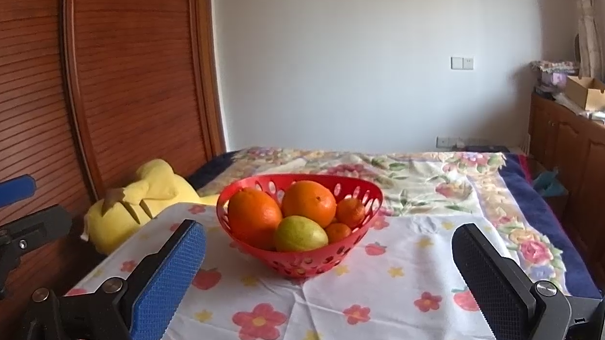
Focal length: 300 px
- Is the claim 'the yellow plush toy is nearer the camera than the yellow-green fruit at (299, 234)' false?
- Yes.
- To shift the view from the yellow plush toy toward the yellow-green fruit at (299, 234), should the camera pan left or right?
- Right.
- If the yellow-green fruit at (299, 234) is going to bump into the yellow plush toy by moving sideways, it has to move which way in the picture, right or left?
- Left.
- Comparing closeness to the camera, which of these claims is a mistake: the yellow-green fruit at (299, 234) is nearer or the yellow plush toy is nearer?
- The yellow plush toy is nearer.
